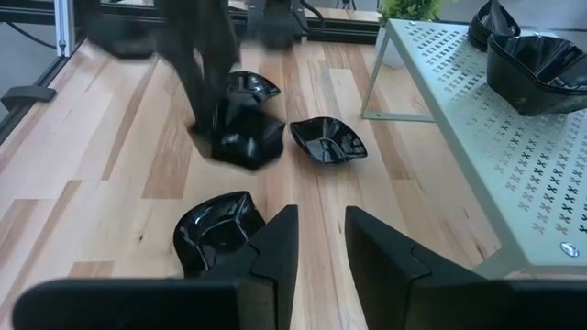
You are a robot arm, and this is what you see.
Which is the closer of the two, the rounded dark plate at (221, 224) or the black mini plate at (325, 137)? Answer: It's the rounded dark plate.
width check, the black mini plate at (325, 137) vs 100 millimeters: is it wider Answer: No.
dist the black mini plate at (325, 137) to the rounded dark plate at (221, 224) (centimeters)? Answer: My estimate is 18.6 centimeters.
